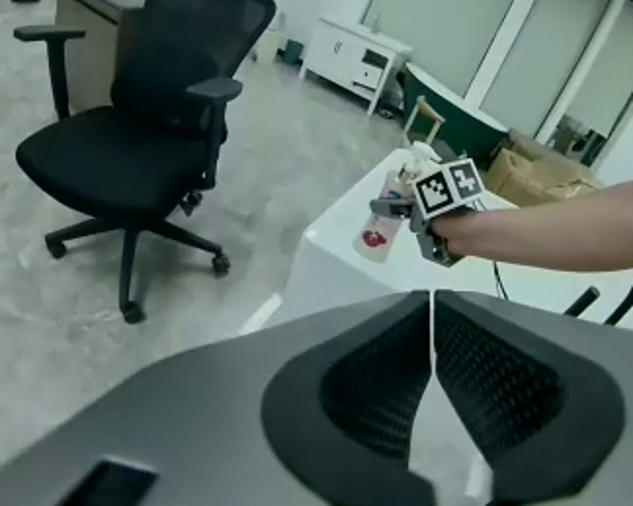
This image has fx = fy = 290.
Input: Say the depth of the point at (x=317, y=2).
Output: ~279cm
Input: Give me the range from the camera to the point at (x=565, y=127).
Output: ~226cm
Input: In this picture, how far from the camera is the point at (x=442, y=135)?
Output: ~241cm
